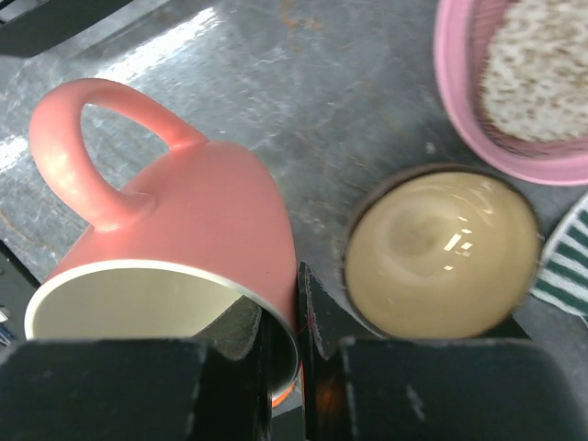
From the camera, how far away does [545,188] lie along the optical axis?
278mm

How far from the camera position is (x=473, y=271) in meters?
0.264

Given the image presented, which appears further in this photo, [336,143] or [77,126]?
[336,143]

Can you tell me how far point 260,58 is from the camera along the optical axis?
24.9cm

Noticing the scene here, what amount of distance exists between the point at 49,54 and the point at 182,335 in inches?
8.98

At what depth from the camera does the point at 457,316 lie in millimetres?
261

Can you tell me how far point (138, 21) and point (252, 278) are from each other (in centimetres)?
22.9

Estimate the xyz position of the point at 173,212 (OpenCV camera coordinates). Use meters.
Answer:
(-0.035, -0.002, 0.104)

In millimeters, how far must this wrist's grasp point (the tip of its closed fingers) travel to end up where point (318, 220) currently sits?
147

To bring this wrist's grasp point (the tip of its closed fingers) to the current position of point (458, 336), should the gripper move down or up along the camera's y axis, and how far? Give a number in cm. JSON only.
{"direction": "down", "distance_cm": 6.1}

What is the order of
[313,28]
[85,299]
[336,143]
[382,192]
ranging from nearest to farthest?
[85,299] < [382,192] < [313,28] < [336,143]

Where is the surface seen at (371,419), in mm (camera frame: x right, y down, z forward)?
(7, 16, 30)

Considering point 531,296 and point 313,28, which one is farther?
point 531,296

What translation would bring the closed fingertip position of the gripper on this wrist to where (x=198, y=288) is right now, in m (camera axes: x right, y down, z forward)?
(-0.042, 0.011, 0.018)

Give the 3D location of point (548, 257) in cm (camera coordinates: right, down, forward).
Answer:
(20.1, 2.9, 27.8)

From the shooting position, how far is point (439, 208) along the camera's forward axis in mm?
269

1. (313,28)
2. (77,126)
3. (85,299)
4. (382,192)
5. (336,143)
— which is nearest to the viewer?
(77,126)

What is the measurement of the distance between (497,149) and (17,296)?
419mm

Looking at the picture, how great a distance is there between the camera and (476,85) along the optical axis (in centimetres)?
23.5

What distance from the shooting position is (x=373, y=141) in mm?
268

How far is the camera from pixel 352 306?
0.246 m

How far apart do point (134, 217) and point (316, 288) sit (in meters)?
0.057

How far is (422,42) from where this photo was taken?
242 millimetres

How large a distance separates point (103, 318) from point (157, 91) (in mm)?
184

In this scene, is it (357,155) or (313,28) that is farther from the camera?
(357,155)

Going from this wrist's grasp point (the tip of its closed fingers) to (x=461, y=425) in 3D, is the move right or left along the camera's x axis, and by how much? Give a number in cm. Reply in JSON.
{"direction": "right", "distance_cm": 1.6}

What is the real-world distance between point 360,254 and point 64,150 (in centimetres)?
20.9
